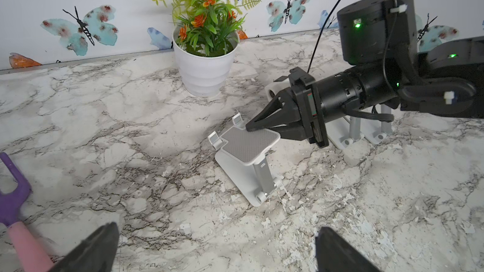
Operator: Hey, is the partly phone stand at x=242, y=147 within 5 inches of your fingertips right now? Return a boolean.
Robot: False
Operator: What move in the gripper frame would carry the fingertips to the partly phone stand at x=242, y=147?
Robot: Right: 1.6 inches; down: 2.9 inches; forward: 6.7 inches
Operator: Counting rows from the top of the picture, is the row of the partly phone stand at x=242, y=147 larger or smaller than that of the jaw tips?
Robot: Smaller
